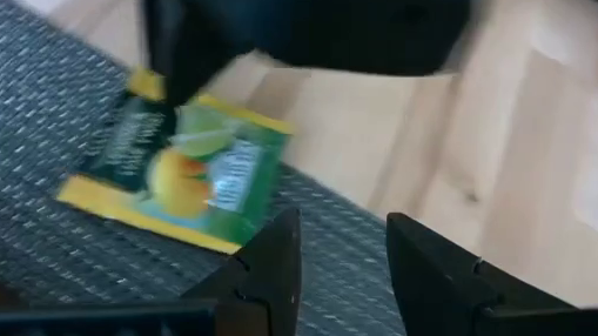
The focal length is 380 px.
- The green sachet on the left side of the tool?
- Yes
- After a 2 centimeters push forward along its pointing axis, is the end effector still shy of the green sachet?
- Yes
